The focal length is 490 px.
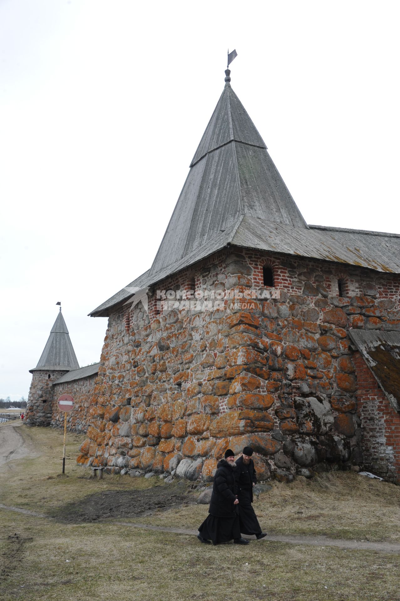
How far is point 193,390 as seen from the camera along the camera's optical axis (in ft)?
32.6

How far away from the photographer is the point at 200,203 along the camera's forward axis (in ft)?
42.1

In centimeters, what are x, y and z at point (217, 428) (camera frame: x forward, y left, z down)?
(885, -32, 233)

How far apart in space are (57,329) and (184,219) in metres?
27.7

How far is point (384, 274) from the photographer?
1093 cm

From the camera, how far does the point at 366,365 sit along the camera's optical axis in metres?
9.72

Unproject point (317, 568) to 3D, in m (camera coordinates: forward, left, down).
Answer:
(4.53, -1.09, 2.50)

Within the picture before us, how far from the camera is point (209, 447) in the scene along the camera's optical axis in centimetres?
896

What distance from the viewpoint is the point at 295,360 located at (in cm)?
942

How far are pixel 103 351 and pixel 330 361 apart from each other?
24.9 ft

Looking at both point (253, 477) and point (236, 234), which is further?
point (236, 234)

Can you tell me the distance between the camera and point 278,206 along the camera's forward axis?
1202cm

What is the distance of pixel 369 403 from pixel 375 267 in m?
2.99

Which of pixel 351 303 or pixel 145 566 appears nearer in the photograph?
pixel 145 566

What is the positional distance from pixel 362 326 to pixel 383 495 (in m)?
3.51

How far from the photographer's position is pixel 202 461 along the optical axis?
9.07 meters

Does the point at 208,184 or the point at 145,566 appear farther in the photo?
the point at 208,184

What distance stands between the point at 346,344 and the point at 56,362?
3015 cm

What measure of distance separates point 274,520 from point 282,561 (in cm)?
203

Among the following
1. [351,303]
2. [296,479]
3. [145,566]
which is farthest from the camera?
[351,303]

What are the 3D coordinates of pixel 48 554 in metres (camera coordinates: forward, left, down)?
(5.30, 1.66, 2.78)

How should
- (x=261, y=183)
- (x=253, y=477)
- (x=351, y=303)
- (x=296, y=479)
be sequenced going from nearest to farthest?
(x=253, y=477)
(x=296, y=479)
(x=351, y=303)
(x=261, y=183)

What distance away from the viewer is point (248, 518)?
19.9 feet
